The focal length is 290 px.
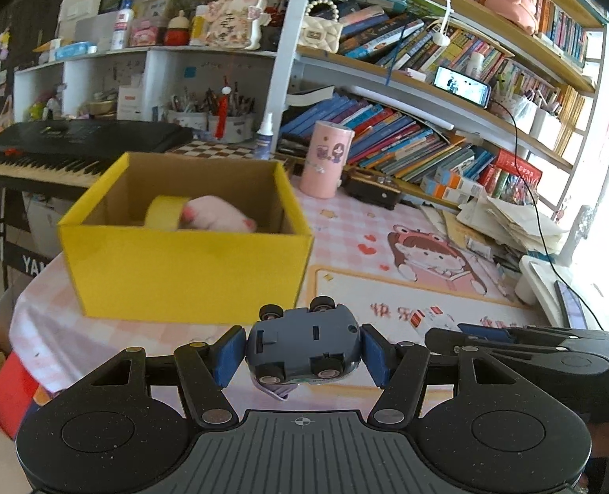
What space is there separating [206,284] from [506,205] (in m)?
0.793

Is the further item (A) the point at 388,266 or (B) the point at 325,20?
(B) the point at 325,20

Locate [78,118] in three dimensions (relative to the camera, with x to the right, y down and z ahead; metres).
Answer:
(-0.768, -0.450, 0.706)

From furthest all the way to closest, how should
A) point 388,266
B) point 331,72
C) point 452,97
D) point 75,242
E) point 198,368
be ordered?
point 331,72, point 452,97, point 388,266, point 75,242, point 198,368

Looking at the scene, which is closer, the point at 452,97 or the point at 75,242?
the point at 75,242

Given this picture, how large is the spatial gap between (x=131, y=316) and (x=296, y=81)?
86.0 cm

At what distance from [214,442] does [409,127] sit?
83.4 cm

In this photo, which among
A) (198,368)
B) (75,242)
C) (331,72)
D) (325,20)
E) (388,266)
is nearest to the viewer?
(198,368)

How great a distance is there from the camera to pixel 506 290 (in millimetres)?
502

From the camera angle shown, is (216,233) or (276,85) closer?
(216,233)

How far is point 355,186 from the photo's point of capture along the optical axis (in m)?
0.671

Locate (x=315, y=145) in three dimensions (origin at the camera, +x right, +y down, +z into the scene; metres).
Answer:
(0.023, -0.215, 0.594)

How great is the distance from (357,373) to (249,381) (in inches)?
4.44

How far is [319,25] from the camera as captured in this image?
1.809ft

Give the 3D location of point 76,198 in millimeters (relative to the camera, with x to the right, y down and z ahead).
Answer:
(-477, -107, 474)

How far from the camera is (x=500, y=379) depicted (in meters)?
0.068

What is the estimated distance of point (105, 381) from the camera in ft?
0.221

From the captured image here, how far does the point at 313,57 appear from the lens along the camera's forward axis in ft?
2.132

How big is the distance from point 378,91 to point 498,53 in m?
0.403

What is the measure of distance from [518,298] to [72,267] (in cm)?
72.5

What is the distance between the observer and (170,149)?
0.639 metres

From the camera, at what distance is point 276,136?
27.70 inches

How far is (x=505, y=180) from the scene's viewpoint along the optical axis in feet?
2.563
